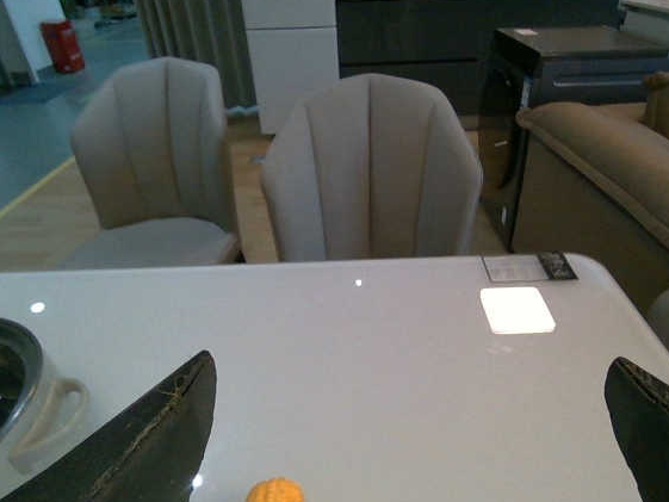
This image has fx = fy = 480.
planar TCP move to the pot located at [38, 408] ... 270 millimeters left; 212 millimeters down.
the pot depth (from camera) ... 369 millimeters.
